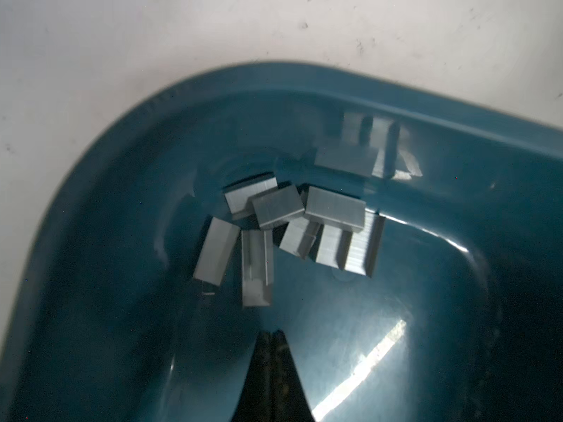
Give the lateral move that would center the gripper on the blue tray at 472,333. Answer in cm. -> Roughly 9.1 centimeters right.
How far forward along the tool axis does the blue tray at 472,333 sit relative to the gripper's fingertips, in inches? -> Approximately 0.3 inches.
